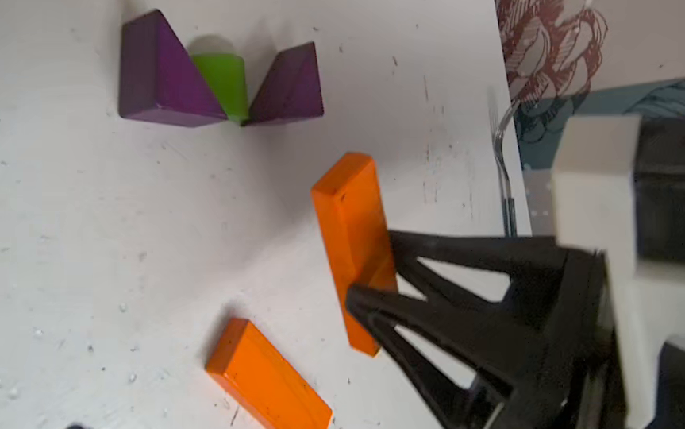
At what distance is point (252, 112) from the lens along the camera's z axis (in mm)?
290

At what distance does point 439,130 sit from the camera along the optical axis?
1.637 ft

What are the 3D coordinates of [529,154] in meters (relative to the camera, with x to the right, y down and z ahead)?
(0.244, -0.078, 0.732)

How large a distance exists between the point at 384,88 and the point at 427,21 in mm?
112

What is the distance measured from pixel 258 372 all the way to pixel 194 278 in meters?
0.056

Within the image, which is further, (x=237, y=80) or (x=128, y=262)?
(x=237, y=80)

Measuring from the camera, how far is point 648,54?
622 mm

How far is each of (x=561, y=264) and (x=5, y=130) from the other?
22.3cm

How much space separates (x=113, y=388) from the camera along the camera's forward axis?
22.8cm

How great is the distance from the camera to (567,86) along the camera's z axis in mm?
683

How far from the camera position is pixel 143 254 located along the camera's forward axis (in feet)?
0.786

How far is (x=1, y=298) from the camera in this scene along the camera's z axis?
0.625 ft

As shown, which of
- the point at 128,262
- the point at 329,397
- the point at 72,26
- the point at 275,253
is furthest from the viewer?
the point at 329,397

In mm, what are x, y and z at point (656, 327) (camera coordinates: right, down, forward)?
(90, 30, 171)

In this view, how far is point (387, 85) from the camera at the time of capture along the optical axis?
42.6 centimetres

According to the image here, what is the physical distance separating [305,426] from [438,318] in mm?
129

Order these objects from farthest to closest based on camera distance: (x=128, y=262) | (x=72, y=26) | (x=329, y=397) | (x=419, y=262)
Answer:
1. (x=329, y=397)
2. (x=419, y=262)
3. (x=128, y=262)
4. (x=72, y=26)

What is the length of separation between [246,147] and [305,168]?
2.09 inches

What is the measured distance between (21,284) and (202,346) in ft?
0.312

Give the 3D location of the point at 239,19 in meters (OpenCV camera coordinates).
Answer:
(-0.060, -0.105, 0.291)

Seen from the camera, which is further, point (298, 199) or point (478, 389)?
point (298, 199)

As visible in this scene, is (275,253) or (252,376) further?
(275,253)

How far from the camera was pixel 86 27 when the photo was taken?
216mm
